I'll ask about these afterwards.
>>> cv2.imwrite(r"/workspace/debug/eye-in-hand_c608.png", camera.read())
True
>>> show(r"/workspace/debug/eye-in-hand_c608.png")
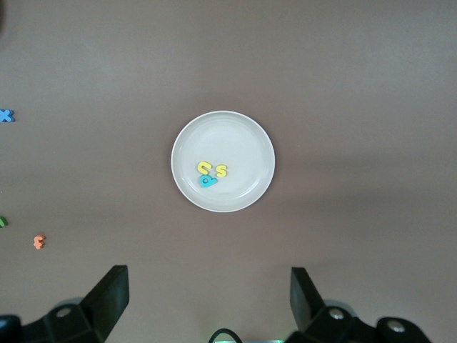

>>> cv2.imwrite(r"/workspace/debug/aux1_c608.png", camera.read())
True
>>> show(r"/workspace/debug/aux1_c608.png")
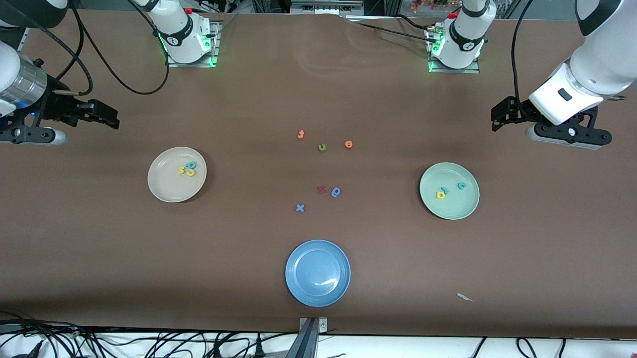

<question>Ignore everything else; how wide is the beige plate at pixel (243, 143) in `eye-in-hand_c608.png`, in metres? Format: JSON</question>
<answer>{"result_m": 0.199}</answer>
